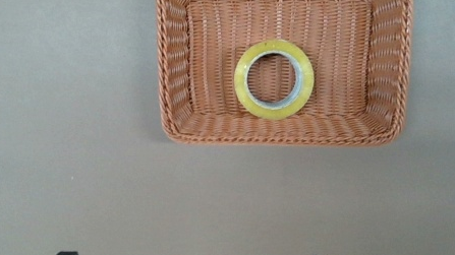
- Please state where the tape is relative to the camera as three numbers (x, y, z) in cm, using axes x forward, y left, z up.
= [58.7, -7.8, 2.5]
